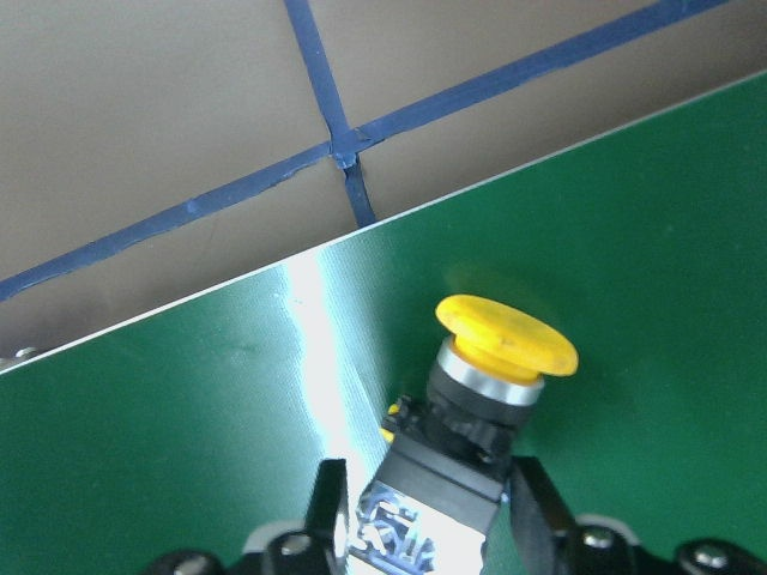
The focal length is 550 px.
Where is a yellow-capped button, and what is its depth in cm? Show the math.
Pixel: (501, 340)
Endpoints: (436, 308), (568, 374)
Size in the image = √((568 − 436)² + (374 − 308)²) = 148 px
Actual size ≈ 4.1 cm
Distance from the camera = focal length × actual size ÷ size in the image = 550 × 4.1 ÷ 148 = 15.2 cm
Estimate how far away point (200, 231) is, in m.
0.258
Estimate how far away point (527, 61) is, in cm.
22.2
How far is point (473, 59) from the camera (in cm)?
22.6
